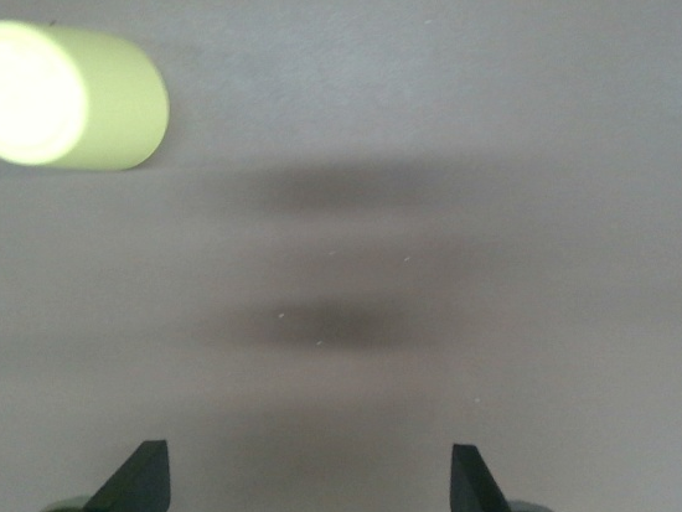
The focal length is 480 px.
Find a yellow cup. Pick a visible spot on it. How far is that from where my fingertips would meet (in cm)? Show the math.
Where the fingertips would meet: at (314, 454), depth ≈ 16.4 cm
Yellow cup: at (58, 94), depth ≈ 19.8 cm
Ahead = object depth - fingertip depth = 19.8 - 16.4 = 3.4 cm
Right of the fingertips ≈ -10.9 cm
Down from the fingertips ≈ -13.7 cm
Distance = √(ahead² + right² + down²) = √(3.4² + (-10.9)² + (-13.7)²) = 17.8 cm
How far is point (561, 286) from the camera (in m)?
0.323
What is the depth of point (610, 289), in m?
0.325
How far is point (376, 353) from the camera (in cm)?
33.3
